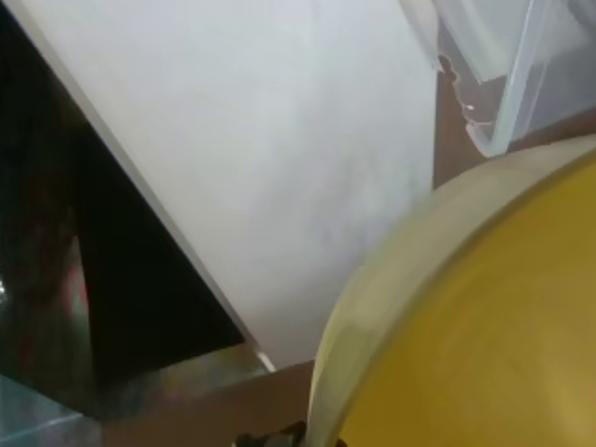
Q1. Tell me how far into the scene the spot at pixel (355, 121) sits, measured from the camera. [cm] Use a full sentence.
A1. In this image, the depth of the spot at pixel (355, 121) is roughly 74.2 centimeters.

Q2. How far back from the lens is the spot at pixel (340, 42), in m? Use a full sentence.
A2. From the lens, the spot at pixel (340, 42) is about 0.635 meters away.

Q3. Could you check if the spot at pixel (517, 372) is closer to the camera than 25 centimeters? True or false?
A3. True

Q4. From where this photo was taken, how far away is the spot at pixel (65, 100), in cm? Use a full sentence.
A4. The spot at pixel (65, 100) is at a depth of 62.4 centimeters.

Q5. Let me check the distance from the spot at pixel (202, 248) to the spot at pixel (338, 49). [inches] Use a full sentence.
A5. Measured in 3D, the distance from the spot at pixel (202, 248) to the spot at pixel (338, 49) is 14.4 inches.

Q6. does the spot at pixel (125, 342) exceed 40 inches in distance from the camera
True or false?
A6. True

